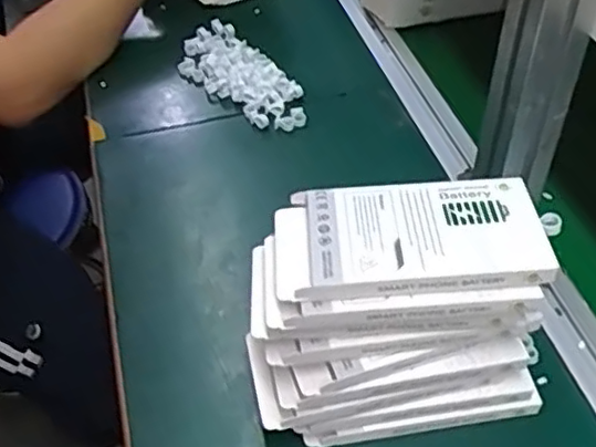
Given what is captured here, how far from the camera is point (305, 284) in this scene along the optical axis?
1.256 feet

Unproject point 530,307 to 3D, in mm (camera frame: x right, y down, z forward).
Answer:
(128, 46, 389)

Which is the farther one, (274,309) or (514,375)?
(514,375)

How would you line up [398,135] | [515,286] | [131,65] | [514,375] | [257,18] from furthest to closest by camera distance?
[257,18] → [131,65] → [398,135] → [514,375] → [515,286]

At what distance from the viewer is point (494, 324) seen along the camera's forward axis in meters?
0.40

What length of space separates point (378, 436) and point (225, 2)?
0.52 meters

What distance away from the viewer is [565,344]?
1.583 feet

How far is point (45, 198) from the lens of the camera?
103.2 centimetres

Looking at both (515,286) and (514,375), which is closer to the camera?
(515,286)

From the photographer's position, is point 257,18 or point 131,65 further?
point 257,18

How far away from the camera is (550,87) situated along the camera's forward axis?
1.521 ft

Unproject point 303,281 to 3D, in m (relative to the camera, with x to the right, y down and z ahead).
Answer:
(0.003, 0.032, 0.385)

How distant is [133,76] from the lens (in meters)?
0.70

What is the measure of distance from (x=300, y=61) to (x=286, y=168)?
139 millimetres

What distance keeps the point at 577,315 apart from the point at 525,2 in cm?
23.0

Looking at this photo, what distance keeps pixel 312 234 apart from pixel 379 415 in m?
0.12

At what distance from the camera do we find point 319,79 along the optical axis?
2.245ft

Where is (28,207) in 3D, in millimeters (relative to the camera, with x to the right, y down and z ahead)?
(-392, -23, 1028)

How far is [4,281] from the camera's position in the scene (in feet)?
2.92

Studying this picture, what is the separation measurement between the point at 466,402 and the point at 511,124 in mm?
190

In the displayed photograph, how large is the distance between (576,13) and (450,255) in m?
0.17

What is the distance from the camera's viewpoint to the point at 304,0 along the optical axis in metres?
0.79

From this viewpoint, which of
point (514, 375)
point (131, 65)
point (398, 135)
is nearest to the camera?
point (514, 375)
